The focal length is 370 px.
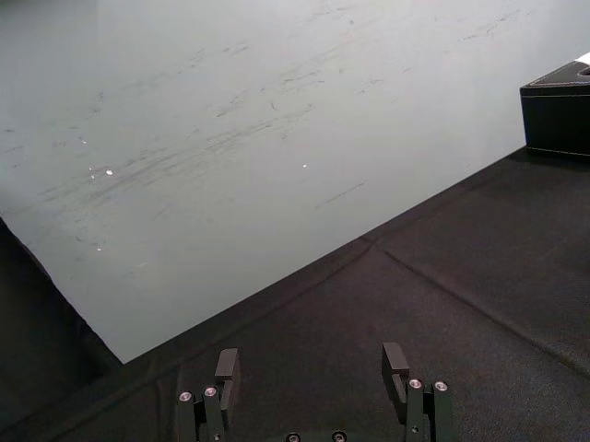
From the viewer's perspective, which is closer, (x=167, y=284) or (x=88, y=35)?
(x=88, y=35)

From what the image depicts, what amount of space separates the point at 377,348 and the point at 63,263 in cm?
56.6

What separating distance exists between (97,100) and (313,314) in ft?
1.580

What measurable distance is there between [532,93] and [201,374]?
2.001 feet

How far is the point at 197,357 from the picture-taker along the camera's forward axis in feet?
1.639

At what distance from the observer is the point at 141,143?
0.618m

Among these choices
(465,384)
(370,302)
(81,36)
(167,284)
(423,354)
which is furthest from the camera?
(167,284)

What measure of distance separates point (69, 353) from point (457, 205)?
0.697 metres

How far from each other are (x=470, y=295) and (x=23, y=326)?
2.167 feet

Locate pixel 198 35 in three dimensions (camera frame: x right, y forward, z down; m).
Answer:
(-0.163, 0.596, -0.305)

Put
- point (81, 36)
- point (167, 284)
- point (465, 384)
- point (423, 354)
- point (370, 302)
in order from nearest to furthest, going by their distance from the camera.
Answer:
point (465, 384) → point (423, 354) → point (370, 302) → point (81, 36) → point (167, 284)

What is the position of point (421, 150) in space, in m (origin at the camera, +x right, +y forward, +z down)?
(0.266, 0.785, -0.152)

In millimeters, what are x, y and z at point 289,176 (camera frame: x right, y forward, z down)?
(-16, 712, -87)

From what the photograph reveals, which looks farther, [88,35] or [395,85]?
[395,85]

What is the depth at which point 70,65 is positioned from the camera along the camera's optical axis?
0.569 m

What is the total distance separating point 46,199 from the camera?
60.7cm

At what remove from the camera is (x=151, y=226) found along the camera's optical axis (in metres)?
0.665

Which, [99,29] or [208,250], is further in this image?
[208,250]

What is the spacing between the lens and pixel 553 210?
43.7 centimetres

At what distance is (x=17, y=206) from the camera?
0.601m

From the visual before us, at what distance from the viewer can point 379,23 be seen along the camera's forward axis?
0.671 m

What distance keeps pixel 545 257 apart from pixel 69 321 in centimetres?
73.4

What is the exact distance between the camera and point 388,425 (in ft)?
0.971
